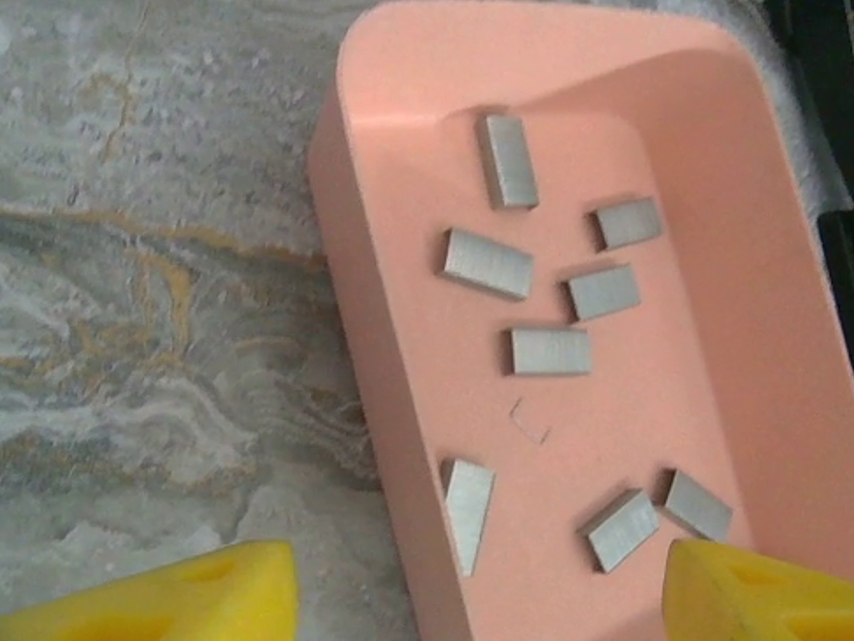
> To aim at the salmon tray @ column 779, row 250, where should the TCP go, across and up or down? Use cm. Tell me briefly.
8.6 centimetres right and 0.5 centimetres up.
> How far in the gripper's pointing direction does the salmon tray @ column 779, row 250 lie beyond the fingertips? Use cm. Tell me briefly.
It's 12.0 centimetres.
